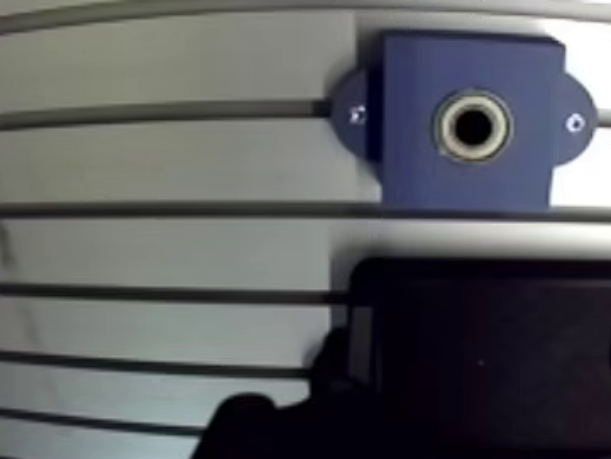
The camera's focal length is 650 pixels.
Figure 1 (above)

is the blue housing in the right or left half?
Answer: Right
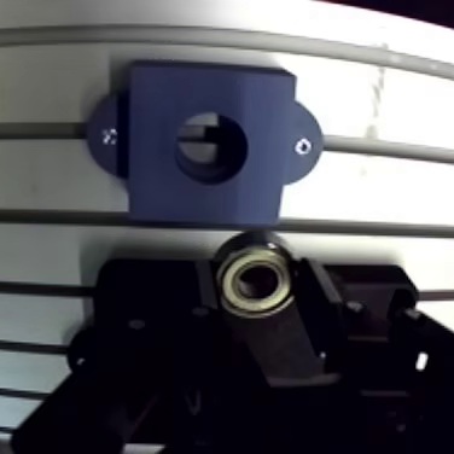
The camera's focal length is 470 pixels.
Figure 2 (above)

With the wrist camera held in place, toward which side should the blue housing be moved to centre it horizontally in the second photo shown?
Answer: Right
